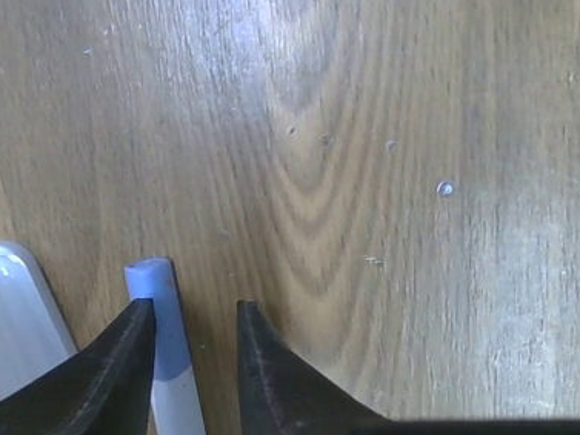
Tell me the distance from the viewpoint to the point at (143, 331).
11.9 cm
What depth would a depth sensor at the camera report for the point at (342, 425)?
7.8 cm
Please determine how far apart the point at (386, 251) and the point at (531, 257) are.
3.4 cm
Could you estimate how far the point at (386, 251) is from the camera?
15.5 cm
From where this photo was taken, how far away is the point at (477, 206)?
15.1 cm
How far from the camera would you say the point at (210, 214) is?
15.5 cm
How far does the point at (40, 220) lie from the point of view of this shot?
15.9 cm
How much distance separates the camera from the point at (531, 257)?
15.3 cm
